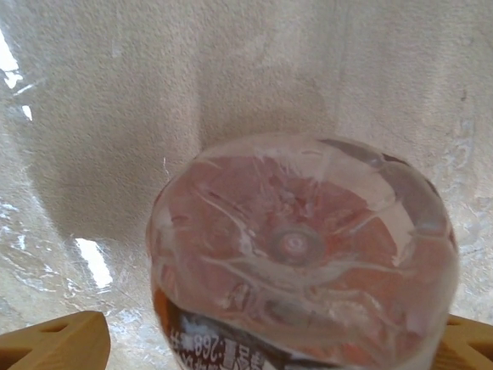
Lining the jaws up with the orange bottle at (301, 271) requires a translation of 0.4 inches to the right and 1.3 inches up.
